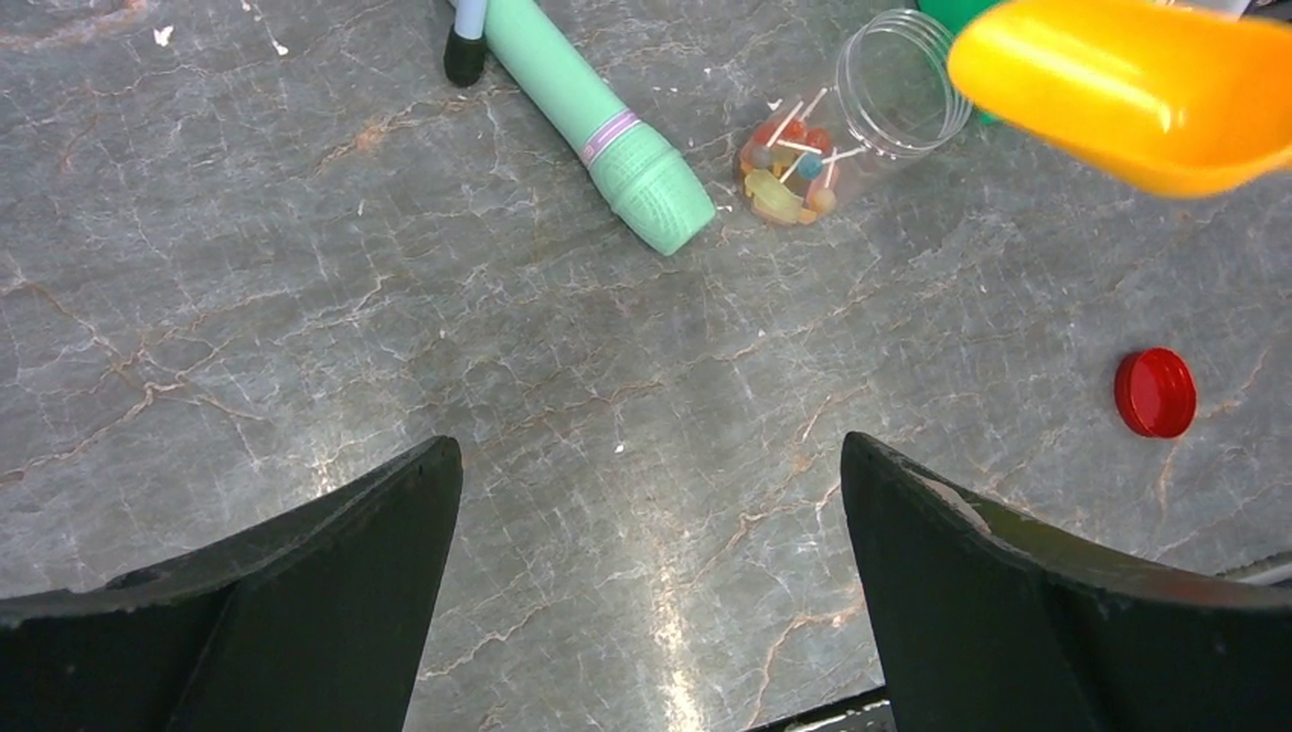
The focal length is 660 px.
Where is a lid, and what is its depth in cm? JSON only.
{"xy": [1155, 389], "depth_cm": 46.3}
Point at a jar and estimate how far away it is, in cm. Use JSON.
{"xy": [867, 115], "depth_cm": 27.9}
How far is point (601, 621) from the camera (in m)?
0.33
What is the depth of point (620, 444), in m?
0.35
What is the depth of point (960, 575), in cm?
9.1
